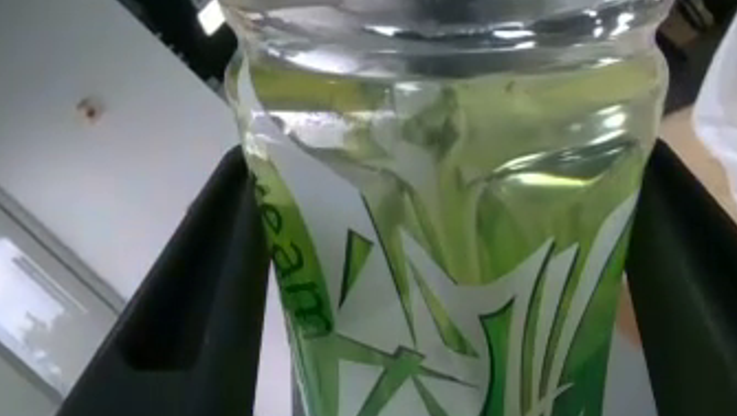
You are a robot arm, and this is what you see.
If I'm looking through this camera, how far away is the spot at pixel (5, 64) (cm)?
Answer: 334.7 cm.
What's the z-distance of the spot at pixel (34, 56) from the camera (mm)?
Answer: 3366 mm.
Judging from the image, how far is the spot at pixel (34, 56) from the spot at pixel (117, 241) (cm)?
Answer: 94.5 cm.
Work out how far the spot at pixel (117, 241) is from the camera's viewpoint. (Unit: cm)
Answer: 343.1 cm.
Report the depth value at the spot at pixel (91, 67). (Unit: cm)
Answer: 338.4 cm.
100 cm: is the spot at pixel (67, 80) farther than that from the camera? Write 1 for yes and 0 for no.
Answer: 1
